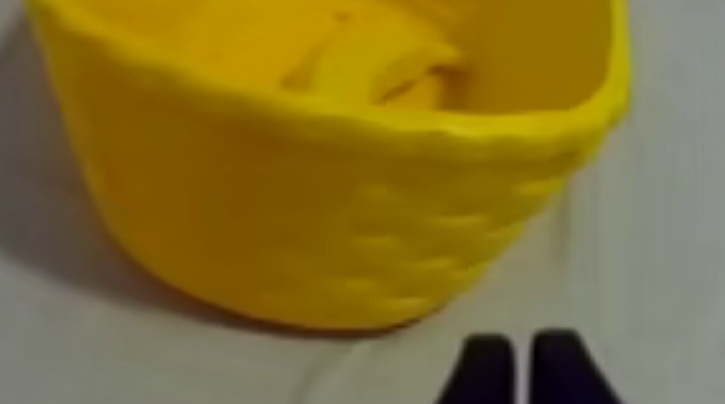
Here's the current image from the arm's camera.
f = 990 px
whats closer to the camera the surface at (502,209) or the surface at (199,1)
=> The surface at (502,209)
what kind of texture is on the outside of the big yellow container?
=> it has a raised, bumpy pattern that looks like a basket weave.
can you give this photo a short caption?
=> yellow basket near a black gripper
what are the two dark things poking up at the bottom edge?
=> they look like the black fingertips of the gripper.
